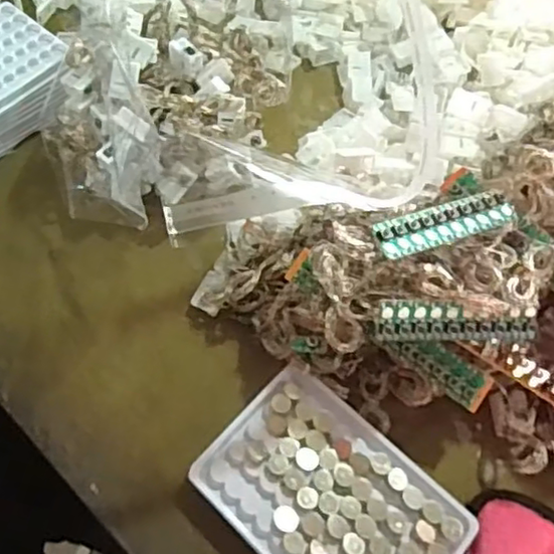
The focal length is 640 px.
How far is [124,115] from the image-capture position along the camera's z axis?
41.4 cm

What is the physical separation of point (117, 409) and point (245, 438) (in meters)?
0.081

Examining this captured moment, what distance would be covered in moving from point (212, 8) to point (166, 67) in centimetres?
16.2

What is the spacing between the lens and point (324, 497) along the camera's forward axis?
37.1 centimetres

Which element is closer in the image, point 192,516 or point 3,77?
point 192,516

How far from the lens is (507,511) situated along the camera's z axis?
0.383 metres

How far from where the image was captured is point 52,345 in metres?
0.409

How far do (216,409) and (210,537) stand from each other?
0.070 metres

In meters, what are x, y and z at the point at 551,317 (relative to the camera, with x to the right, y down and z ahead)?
(0.164, 0.022, 0.426)

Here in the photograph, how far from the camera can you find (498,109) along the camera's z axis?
48.1cm

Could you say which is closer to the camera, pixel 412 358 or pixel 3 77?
pixel 412 358

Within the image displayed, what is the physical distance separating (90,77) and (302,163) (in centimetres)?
16.7

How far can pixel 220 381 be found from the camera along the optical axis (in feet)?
1.359

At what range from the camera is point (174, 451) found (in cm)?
39.0

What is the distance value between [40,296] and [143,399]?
0.336ft

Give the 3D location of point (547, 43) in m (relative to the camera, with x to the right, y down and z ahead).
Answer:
(0.213, -0.188, 0.530)

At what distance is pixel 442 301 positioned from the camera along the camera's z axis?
359 millimetres

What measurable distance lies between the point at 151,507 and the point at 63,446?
62 millimetres

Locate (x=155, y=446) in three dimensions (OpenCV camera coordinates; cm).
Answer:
(-7.4, 10.0, 38.9)

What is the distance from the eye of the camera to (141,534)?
1.208 ft
